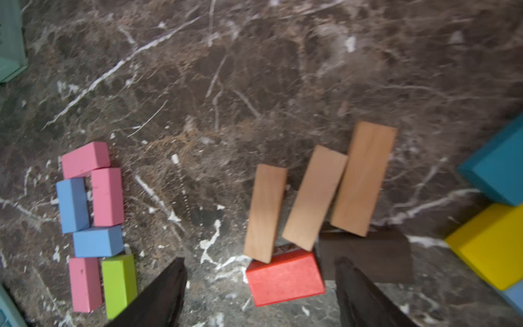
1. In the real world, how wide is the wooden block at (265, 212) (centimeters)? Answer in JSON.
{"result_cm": 2.5}
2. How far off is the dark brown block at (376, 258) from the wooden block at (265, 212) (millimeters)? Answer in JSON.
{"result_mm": 84}
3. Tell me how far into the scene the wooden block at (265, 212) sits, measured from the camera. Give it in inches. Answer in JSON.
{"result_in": 6.0}
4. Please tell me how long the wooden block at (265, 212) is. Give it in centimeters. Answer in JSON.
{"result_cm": 7.6}
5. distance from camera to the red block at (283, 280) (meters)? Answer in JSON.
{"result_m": 0.148}
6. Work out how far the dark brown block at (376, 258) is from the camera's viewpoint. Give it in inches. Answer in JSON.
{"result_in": 5.1}
